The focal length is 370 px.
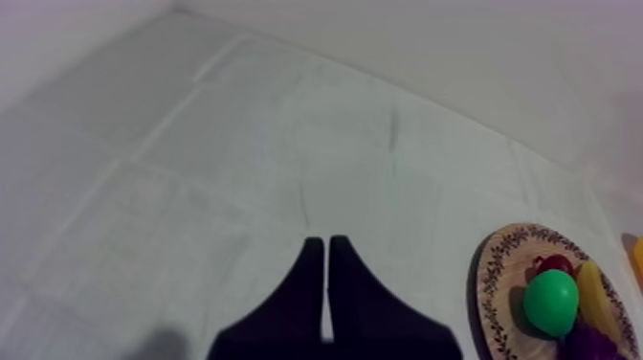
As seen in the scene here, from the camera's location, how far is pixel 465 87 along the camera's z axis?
62.2cm

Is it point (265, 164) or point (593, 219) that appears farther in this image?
point (593, 219)

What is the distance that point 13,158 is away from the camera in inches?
12.60

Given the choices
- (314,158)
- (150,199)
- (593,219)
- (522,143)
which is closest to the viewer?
(150,199)

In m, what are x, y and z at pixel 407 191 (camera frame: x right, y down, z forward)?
(0.106, 0.010, 0.453)

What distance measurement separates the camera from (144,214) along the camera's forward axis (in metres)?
0.331

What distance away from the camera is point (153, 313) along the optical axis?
264 millimetres

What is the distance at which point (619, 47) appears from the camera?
487 mm

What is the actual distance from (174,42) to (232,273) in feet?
1.468

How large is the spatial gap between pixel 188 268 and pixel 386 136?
337 millimetres

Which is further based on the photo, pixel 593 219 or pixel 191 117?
pixel 593 219

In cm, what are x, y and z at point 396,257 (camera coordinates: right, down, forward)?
(7.8, 7.7, 37.3)

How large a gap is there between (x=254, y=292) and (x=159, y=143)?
21.9cm

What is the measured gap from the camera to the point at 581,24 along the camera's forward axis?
19.28 inches

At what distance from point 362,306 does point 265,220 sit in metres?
0.294

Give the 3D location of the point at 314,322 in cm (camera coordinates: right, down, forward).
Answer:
(-0.1, 2.9, 7.4)

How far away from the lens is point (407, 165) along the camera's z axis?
1.616 feet

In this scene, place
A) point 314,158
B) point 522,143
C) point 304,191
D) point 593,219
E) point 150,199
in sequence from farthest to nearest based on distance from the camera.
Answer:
1. point 522,143
2. point 593,219
3. point 314,158
4. point 304,191
5. point 150,199

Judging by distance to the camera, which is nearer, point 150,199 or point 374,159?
point 150,199

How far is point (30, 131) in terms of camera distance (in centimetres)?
35.3

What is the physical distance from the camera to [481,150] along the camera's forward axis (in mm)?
581

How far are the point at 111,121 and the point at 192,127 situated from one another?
109 mm

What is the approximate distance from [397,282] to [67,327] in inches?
12.01
